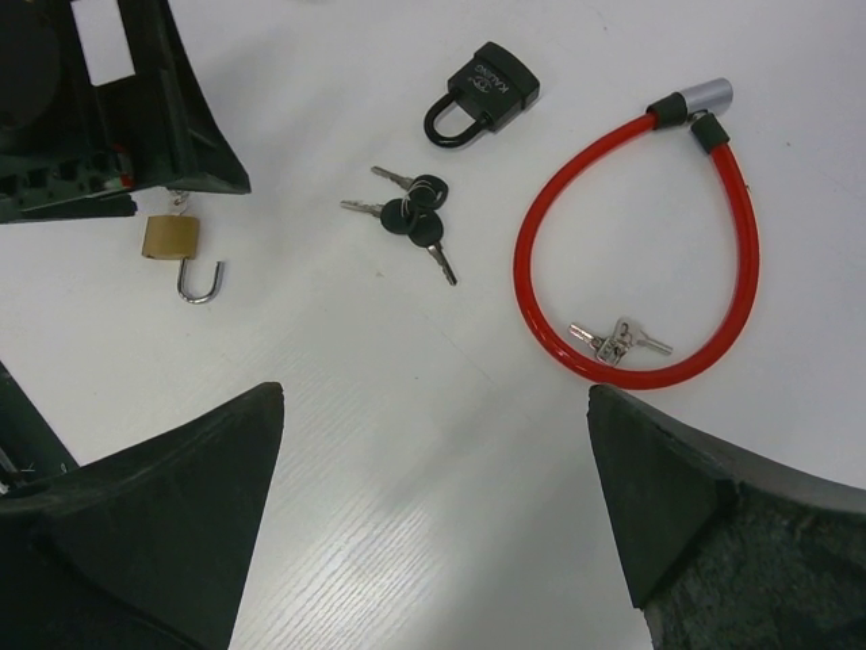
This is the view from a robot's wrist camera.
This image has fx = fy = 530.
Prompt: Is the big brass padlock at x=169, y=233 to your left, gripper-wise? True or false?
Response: True.

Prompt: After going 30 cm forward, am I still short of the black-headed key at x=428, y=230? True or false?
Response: False.

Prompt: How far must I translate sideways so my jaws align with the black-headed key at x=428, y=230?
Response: Left 0.7 cm.

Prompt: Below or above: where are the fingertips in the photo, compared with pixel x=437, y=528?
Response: Above.

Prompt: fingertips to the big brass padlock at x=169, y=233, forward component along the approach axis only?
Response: 21.8 cm.

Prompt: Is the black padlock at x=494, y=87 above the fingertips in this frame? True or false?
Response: True.

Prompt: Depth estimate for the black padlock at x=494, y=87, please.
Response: 39.3 cm.

